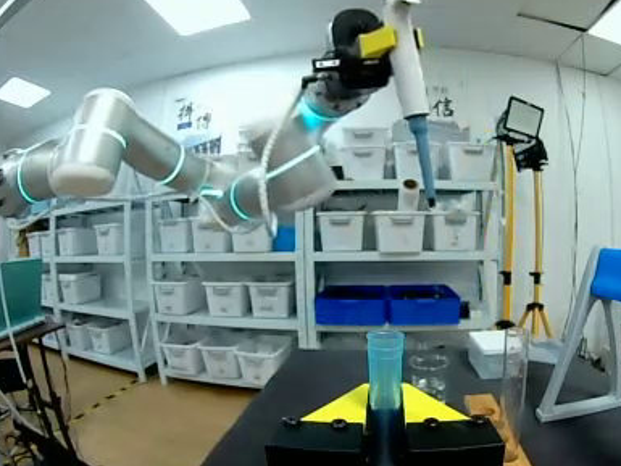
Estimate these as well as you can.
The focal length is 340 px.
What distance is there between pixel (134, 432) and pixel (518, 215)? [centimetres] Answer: about 296.4 centimetres
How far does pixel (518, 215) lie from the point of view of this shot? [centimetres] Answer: about 216.1 centimetres
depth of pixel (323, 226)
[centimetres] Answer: about 201.1 centimetres
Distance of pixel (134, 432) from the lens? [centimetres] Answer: about 155.4 centimetres
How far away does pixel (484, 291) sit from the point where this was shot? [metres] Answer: about 2.141 metres
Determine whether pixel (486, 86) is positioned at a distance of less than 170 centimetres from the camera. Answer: no
